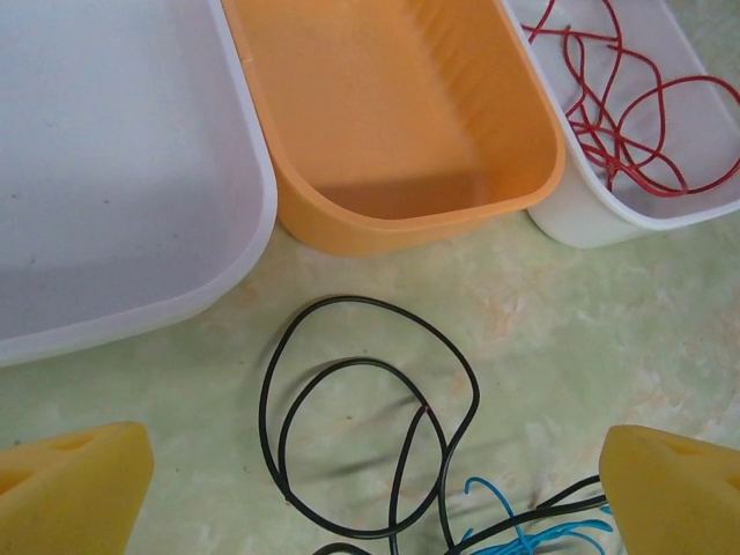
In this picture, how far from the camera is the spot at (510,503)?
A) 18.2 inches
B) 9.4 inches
B
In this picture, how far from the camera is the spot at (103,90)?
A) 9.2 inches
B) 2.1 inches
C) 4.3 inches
A
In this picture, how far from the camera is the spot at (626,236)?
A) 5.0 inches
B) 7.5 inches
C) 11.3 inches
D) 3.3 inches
C
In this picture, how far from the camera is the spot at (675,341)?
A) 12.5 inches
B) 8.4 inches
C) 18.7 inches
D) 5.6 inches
A
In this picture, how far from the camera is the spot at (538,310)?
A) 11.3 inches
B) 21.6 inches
A
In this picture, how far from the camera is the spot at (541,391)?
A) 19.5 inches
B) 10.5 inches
B
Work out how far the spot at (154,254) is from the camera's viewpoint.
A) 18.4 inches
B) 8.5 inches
B
